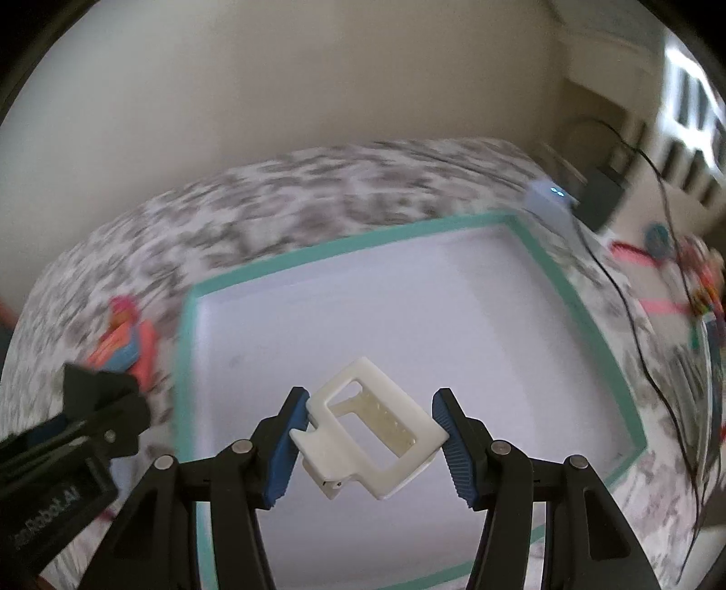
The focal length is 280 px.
- Camera-to-point at <169, 400> range?
- The point at <169, 400> sits about 0.178 m away.
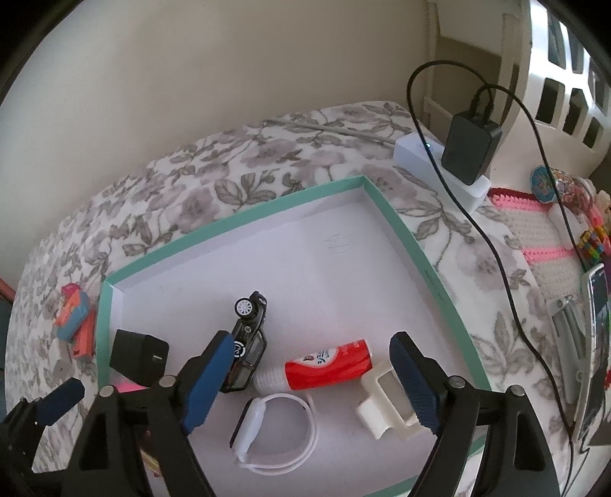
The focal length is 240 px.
- Camera-to-point at <309, 323> range?
- The point at <309, 323> sits about 0.167 m away.
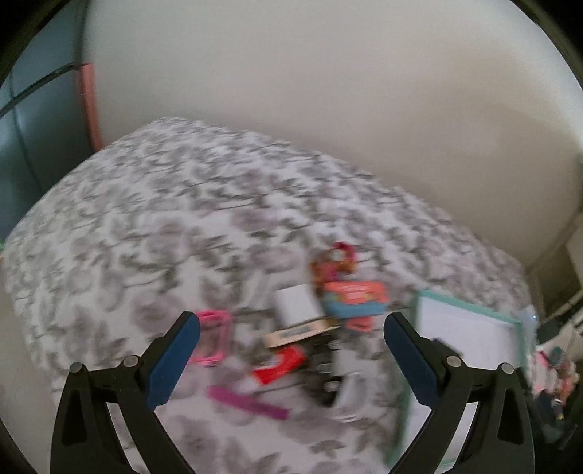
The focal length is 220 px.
- Camera-to-point at <260, 364> range?
- The point at <260, 364> sits about 0.211 m away.
